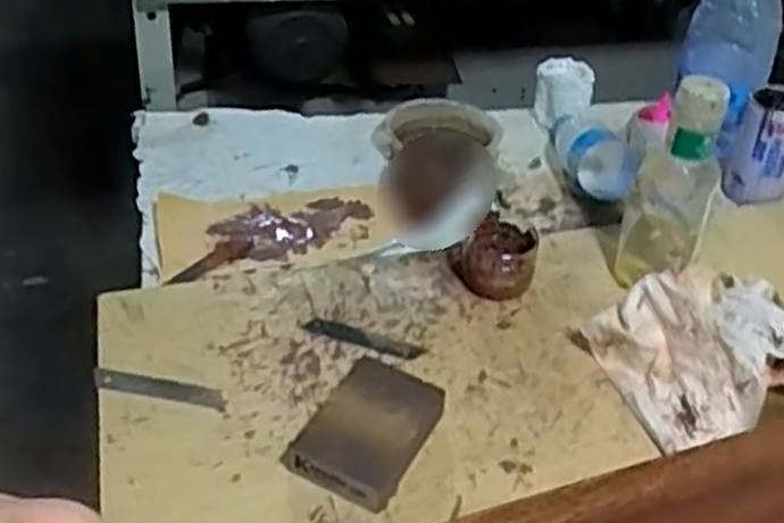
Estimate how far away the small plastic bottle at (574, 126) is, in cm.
100.1
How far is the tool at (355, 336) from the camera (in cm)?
71.1
